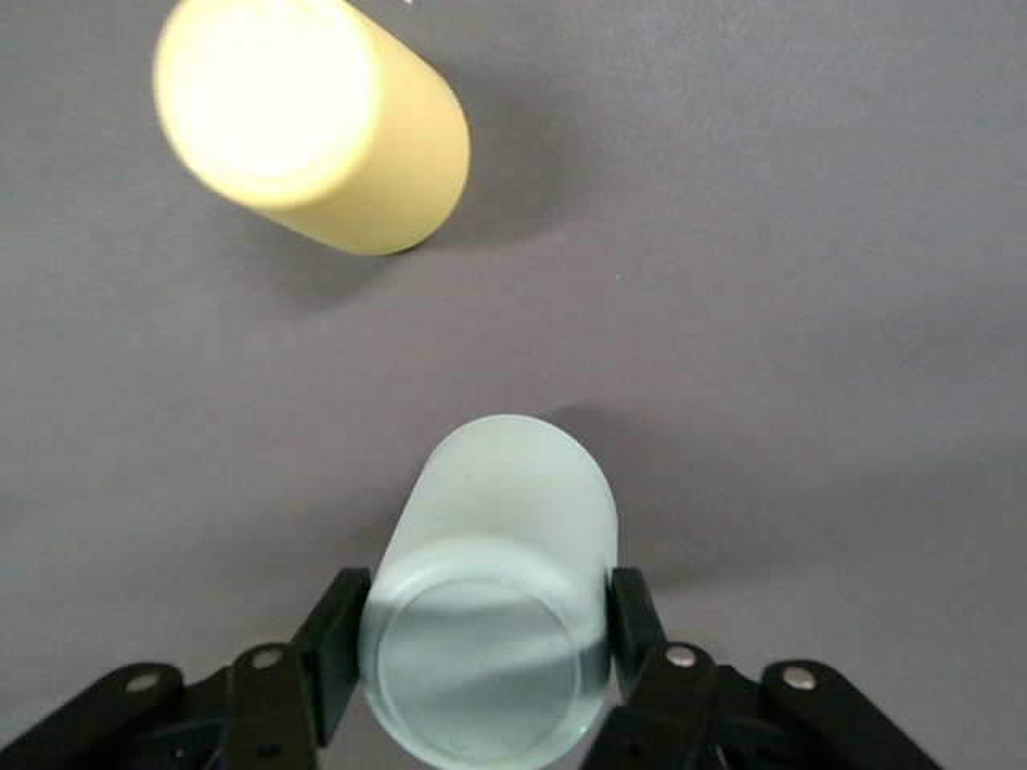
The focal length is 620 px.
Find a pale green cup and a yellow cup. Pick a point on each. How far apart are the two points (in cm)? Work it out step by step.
Pale green cup: at (496, 578), depth ≈ 13.3 cm
Yellow cup: at (307, 119), depth ≈ 14.8 cm
Offset in the image plane ≈ 11.5 cm
Depth offset = 14.8 - 13.3 = 1.5 cm
Total distance = √(offset in the image plane² + depth offset²) = √(11.5² + 1.5²) = 11.6 cm
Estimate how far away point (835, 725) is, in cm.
9.2
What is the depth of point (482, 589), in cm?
13.3
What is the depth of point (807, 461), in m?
0.244
